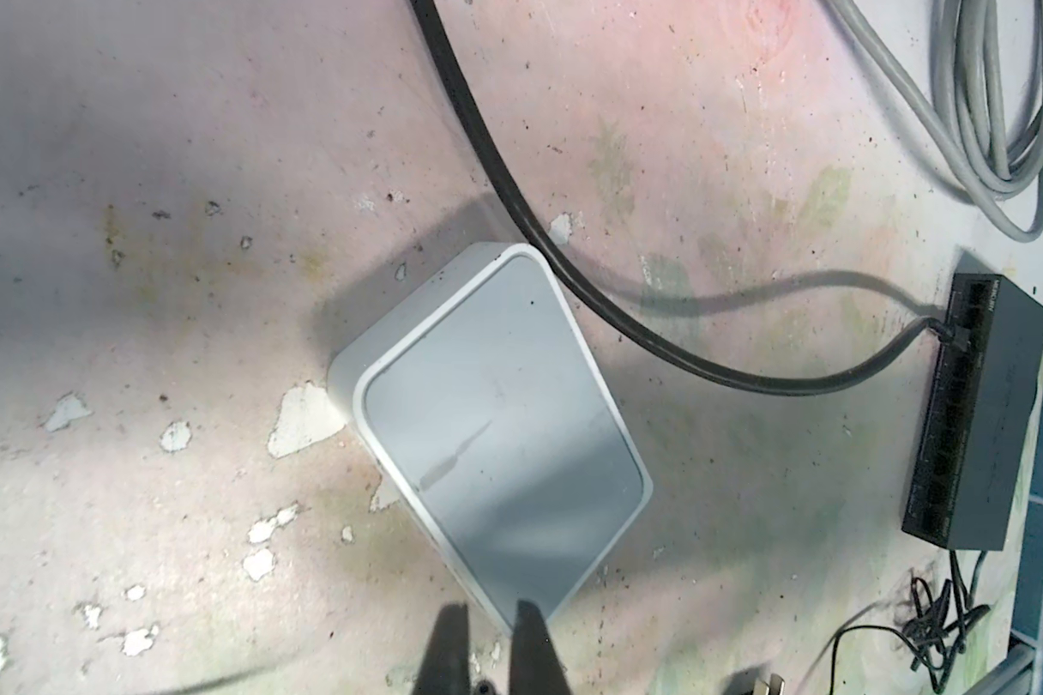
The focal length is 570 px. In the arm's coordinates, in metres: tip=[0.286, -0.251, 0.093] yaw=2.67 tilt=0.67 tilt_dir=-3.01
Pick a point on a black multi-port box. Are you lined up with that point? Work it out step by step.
Black multi-port box: pixel (975, 420)
Going straight down, the gripper lands at: (319, 458)
Error right in the image ≈ 0.394 m
Error up in the image ≈ -0.049 m, ignoring height (the point only appears above the landing spot because of the viewpoint)
Image right, in the arm's axes = (cos(yaw), sin(yaw)) = (cos(2.67), sin(2.67)) = (-0.891, 0.454)
Image up, in the arm's axes = (-sin(yaw), cos(yaw)) = (-0.454, -0.891)
Move = error right × image right + error up × image up = 0.394 × (-0.891, 0.454) + (-0.049) × (-0.454, -0.891) = (-0.329, 0.223) m
New position = tip + move = (0.286, -0.251) + (-0.329, 0.223) = (-0.043, -0.028) m
Distance to move = √((-0.329)² + 0.223²) = 0.397 m
Lined up (within 0.02 m)? 0.397 ≥ 0.02, so no
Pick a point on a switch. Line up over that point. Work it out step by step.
Switch: pixel (486, 428)
Going straight down, the gripper lands at: (319, 458)
Error right in the image ≈ 0.040 m
Error up in the image ≈ 0.007 m
Image right, in the arm's axes = (cos(yaw), sin(yaw)) = (cos(2.67), sin(2.67)) = (-0.891, 0.454)
Image up, in the arm's axes = (-sin(yaw), cos(yaw)) = (-0.454, -0.891)
Move = error right × image right + error up × image up = 0.040 × (-0.891, 0.454) + 0.007 × (-0.454, -0.891) = (-0.039, 0.012) m
New position = tip + move = (0.286, -0.251) + (-0.039, 0.012) = (0.247, -0.239) m
Distance to move = √((-0.039)² + 0.012²) = 0.041 m
Lined up already (within 0.02 m)? 0.041 ≥ 0.02, so no
